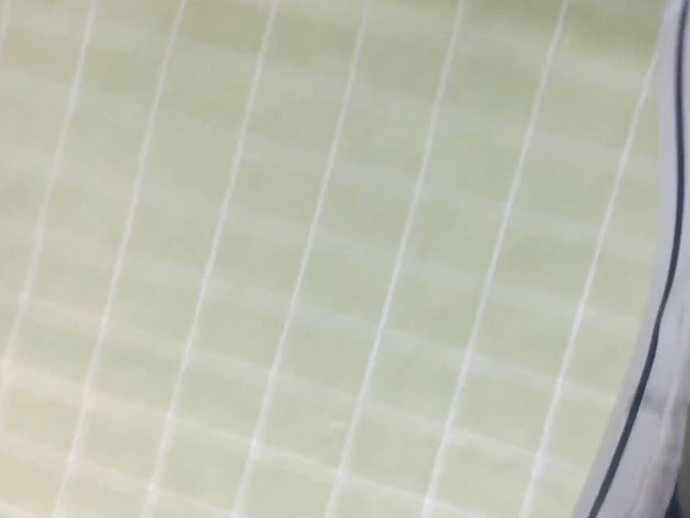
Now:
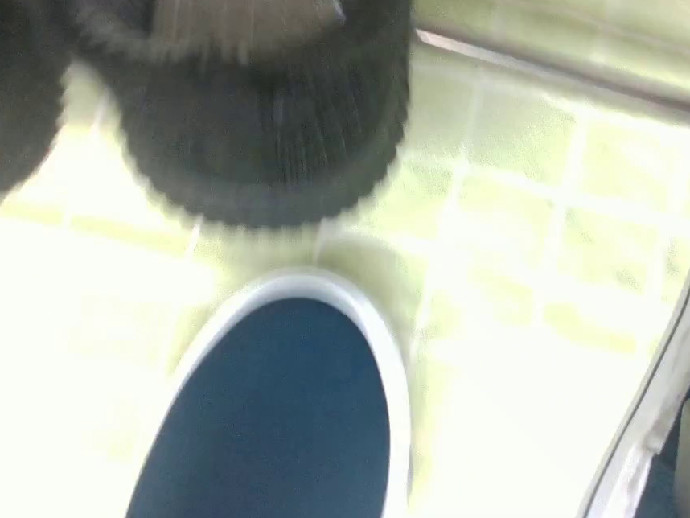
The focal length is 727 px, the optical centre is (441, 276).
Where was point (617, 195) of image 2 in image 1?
out of view
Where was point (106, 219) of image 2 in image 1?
out of view
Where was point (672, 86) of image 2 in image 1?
out of view
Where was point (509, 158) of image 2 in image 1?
out of view
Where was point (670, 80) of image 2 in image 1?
out of view
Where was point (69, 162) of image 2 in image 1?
out of view
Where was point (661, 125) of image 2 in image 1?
out of view
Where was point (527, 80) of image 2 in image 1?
out of view
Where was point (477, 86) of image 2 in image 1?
out of view
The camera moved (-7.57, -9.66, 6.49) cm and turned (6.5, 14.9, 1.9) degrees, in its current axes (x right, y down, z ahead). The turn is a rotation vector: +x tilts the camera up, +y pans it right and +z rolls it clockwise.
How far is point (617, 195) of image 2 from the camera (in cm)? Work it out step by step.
In image 1: out of view, so can't triangulate
Estimated depth ≈ 32.0 cm
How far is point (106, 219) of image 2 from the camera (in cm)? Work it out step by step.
In image 1: out of view, so can't triangulate
Estimated depth ≈ 29.0 cm
